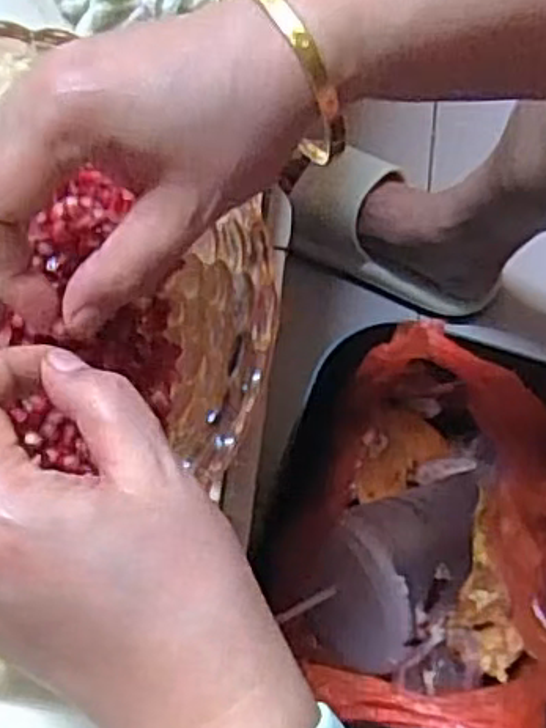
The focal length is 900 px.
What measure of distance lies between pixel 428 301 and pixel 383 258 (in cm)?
6.1

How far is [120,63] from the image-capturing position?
0.263 meters

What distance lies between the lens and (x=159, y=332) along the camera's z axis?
38.4 cm

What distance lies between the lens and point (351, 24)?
0.924 feet

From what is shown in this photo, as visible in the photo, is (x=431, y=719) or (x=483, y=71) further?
(x=431, y=719)

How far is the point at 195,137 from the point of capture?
0.890ft

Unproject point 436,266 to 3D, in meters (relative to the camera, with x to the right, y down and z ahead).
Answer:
(0.143, -0.086, 0.809)

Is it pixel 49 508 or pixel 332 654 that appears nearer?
pixel 49 508

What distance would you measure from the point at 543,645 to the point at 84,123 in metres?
0.417

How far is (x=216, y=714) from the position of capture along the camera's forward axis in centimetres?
24.2

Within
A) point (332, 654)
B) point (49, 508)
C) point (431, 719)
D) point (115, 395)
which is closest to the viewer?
point (49, 508)

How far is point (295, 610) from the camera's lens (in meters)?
0.595

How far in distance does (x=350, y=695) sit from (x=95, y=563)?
25.1 cm

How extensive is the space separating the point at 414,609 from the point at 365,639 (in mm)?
43

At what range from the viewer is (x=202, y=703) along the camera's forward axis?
9.58 inches

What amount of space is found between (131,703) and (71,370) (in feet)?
0.333

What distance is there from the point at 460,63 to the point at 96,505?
0.187 metres

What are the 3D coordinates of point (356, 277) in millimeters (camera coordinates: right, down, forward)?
(78, -82, 864)

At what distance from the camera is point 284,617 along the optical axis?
1.950ft

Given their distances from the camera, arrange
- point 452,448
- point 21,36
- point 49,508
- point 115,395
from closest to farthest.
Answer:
point 49,508, point 115,395, point 21,36, point 452,448

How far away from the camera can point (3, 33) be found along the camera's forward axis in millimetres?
367

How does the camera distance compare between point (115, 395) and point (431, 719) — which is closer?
point (115, 395)

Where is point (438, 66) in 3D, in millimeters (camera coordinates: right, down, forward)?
(54, -98, 302)
